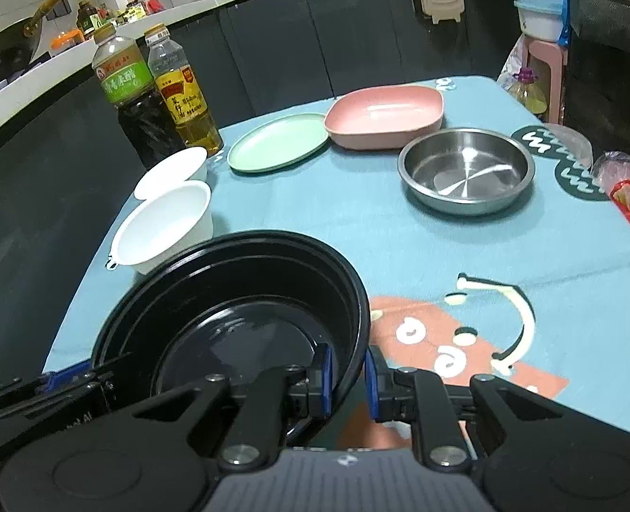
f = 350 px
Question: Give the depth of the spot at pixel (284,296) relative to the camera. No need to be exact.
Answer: approx. 8 inches

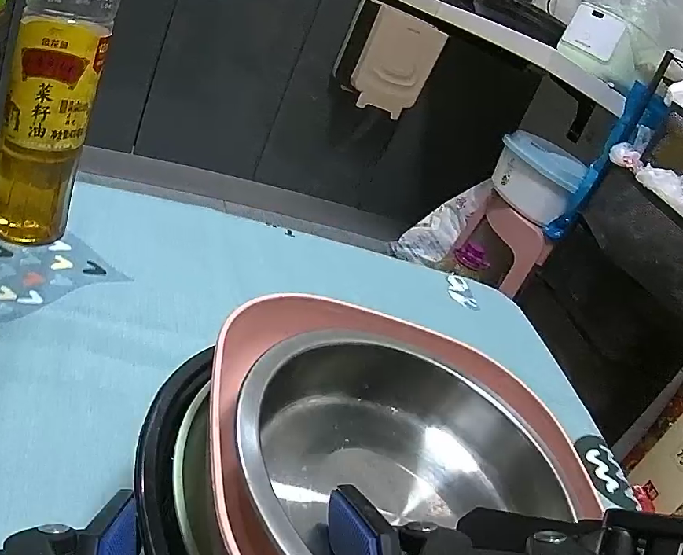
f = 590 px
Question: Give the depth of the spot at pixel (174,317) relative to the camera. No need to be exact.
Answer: approx. 13 inches

